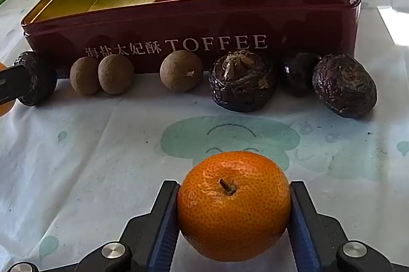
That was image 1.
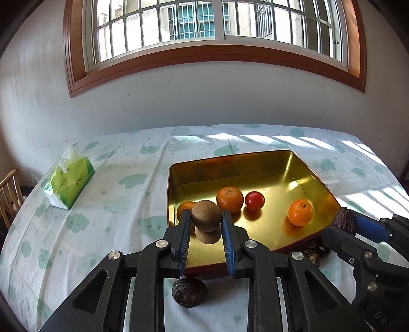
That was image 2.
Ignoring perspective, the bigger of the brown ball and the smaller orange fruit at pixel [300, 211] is the smaller orange fruit.
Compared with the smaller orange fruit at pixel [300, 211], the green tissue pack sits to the left in the photo.
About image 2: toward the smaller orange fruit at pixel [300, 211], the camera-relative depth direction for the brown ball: farther
